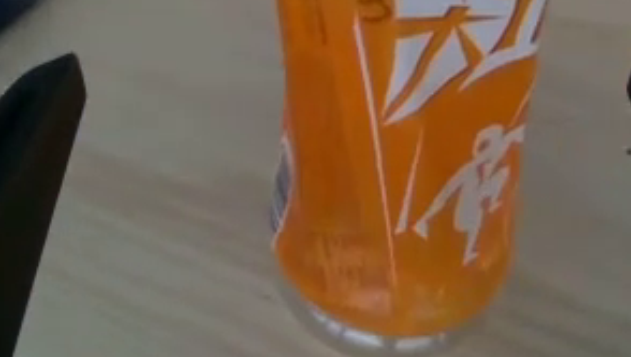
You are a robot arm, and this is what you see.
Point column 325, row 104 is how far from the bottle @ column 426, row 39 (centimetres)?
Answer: Best guess: 3.0 cm.
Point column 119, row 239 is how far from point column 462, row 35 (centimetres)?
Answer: Best guess: 17.7 cm.
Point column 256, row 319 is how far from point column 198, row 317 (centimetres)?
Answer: Best guess: 2.0 cm.
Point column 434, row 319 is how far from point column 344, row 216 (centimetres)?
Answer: Best guess: 4.3 cm.
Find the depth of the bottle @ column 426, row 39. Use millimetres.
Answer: The camera is 124 mm from the bottle @ column 426, row 39.
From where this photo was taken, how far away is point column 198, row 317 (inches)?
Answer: Around 9.4 in.
